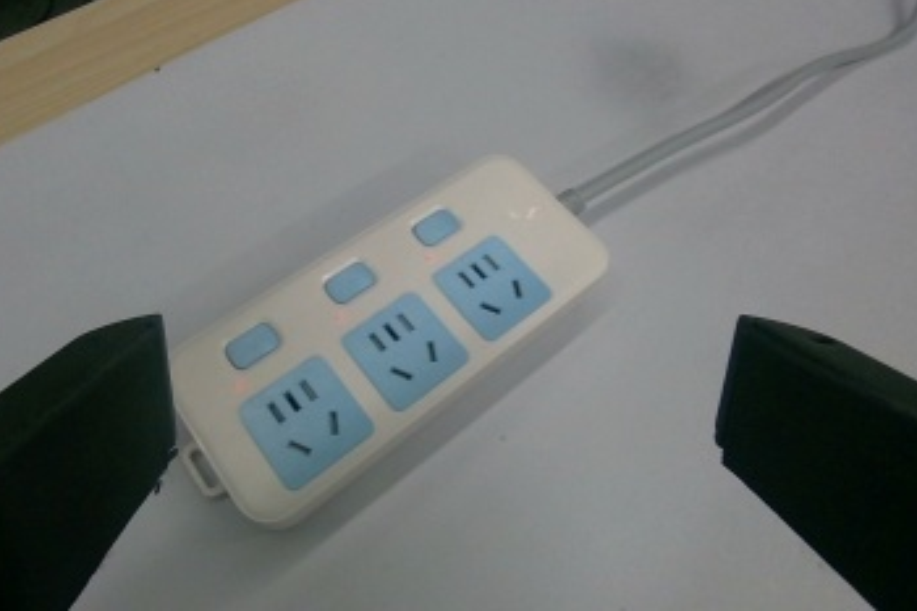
- Would the blue switch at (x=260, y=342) mostly fit inside a crop of the image's right half? Answer in JSON.
- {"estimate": "no"}
- For someone standing behind the camera and looking the same way, is the blue switch to their left or right? Answer in JSON.
- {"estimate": "left"}
